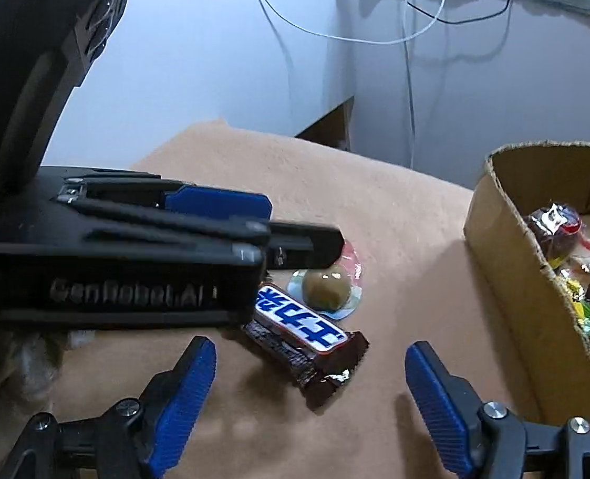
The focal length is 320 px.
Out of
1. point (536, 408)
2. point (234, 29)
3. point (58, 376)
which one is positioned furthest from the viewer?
point (234, 29)

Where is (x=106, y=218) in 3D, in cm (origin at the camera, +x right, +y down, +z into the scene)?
(-4.7, -0.6, 7.1)

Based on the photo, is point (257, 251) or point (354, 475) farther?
point (354, 475)

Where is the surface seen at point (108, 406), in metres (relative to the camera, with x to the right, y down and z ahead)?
(-0.108, 0.092, 0.144)

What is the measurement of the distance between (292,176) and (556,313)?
208 mm

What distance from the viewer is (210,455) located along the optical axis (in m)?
0.12

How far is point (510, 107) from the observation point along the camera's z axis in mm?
450

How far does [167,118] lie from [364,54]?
0.44 metres

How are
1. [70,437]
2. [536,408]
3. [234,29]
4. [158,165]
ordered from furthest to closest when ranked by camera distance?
[234,29] → [158,165] → [536,408] → [70,437]

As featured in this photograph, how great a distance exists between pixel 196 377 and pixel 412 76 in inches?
25.02

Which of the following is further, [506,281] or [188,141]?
[188,141]

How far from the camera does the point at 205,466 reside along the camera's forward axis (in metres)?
0.12

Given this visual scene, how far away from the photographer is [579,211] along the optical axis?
17.4 cm

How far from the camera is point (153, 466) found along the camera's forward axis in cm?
5.8

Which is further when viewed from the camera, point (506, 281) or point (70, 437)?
point (506, 281)

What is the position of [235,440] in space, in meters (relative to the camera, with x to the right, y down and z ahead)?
(-0.029, 0.093, 0.128)

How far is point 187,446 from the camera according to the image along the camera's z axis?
0.13 meters

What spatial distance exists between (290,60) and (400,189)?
0.37 m

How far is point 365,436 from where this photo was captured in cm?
12.1

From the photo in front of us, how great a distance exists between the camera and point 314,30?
486 millimetres

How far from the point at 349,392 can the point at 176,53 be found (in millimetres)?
388

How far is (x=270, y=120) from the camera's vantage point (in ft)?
1.65

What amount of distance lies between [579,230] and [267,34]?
0.46 m
